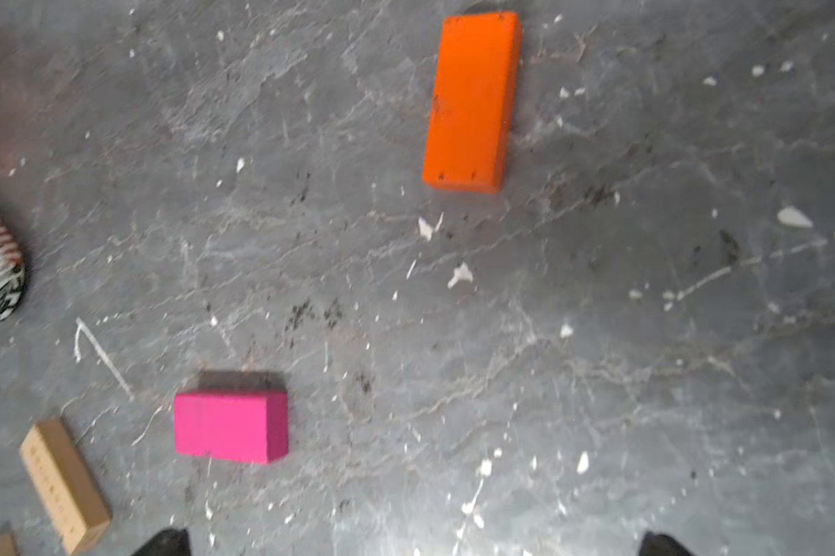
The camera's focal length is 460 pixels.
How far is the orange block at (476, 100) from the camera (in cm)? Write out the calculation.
Actual size ≈ 3.1 cm
Edge pixels: (434, 95), (513, 105)
Size in the image = sqrt((513 - 434)^2 + (105 - 95)^2) = 80 px
Depth = focal length * actual size / size in the image = 460 * 3.1 / 80 = 17.8 cm
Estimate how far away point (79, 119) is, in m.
0.30
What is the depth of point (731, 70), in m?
0.15
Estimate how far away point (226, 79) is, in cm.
24.6
